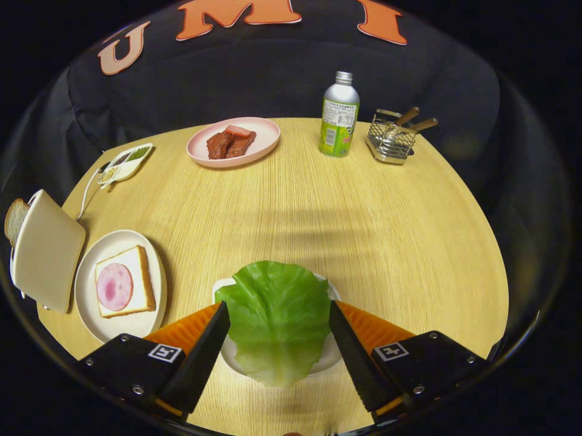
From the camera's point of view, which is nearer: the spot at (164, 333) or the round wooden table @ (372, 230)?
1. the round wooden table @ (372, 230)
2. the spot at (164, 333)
2
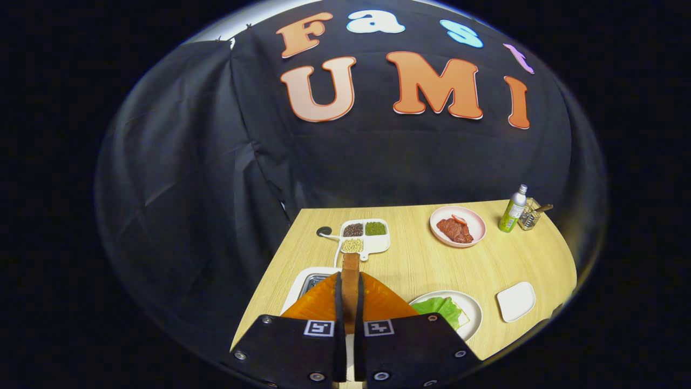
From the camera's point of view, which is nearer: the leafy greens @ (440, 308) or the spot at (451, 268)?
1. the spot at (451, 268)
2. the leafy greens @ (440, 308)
2
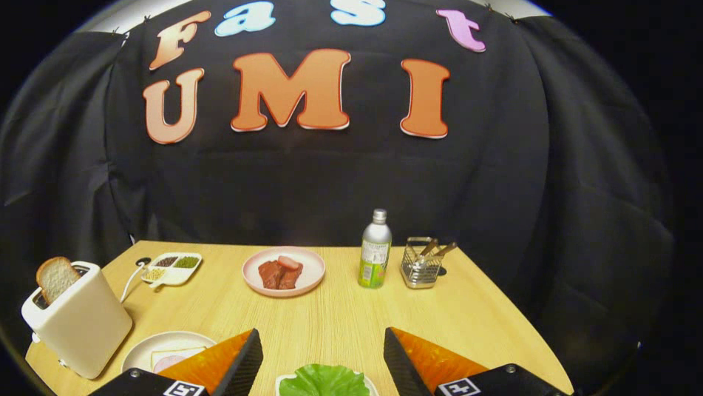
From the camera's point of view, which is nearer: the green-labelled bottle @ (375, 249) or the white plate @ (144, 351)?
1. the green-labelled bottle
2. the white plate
2
